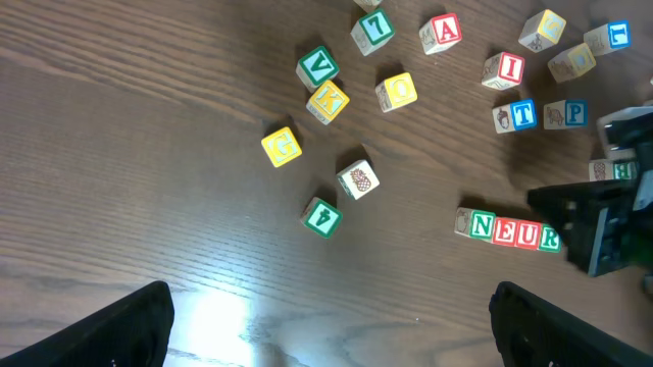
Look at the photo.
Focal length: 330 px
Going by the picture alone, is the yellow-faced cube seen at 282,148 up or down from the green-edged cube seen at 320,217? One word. up
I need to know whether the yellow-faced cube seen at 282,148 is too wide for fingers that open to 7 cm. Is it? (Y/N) N
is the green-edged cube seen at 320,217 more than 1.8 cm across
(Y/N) Y
